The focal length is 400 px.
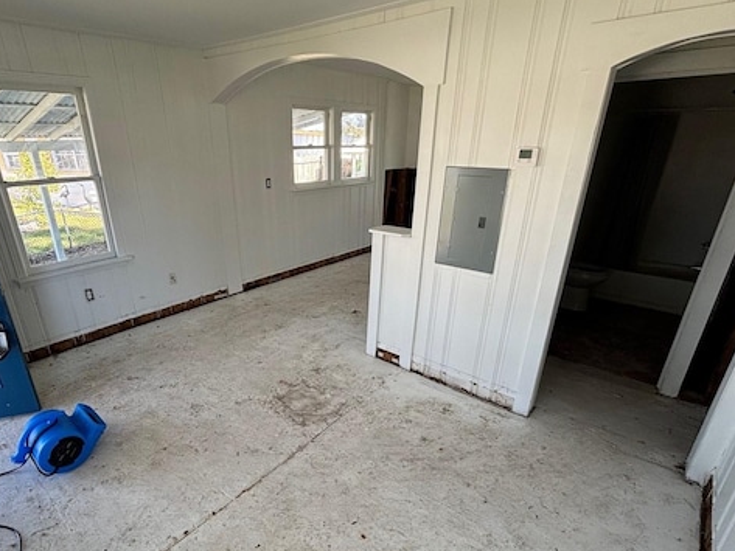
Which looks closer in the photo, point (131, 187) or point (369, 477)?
point (369, 477)

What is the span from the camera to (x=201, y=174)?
3947mm

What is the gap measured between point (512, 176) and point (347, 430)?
5.79 ft

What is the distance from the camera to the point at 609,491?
208 centimetres

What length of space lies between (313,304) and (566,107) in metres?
2.88

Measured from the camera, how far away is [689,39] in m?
1.94

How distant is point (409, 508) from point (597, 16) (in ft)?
8.02

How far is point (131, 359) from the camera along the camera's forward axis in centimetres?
306

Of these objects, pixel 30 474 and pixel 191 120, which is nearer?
pixel 30 474

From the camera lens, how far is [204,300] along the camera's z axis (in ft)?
13.9

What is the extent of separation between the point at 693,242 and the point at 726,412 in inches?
122

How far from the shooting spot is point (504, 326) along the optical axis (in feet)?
8.64

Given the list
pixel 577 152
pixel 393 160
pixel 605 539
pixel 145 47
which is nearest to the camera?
pixel 605 539

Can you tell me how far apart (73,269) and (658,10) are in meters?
3.95

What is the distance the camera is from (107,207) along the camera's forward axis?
10.8 feet

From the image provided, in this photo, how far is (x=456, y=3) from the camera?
7.92ft

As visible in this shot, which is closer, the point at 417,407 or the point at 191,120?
the point at 417,407

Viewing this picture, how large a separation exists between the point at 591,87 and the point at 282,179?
11.3 feet

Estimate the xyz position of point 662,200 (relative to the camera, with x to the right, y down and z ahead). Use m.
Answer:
(3.02, -0.73, 4.65)

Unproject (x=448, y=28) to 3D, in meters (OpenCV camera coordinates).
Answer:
(0.42, -1.35, 2.44)

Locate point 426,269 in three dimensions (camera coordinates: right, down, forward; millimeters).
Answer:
(386, -26, 2858)

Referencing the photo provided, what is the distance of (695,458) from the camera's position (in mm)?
2163

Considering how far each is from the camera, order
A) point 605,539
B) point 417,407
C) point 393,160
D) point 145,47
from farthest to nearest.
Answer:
point 393,160
point 145,47
point 417,407
point 605,539
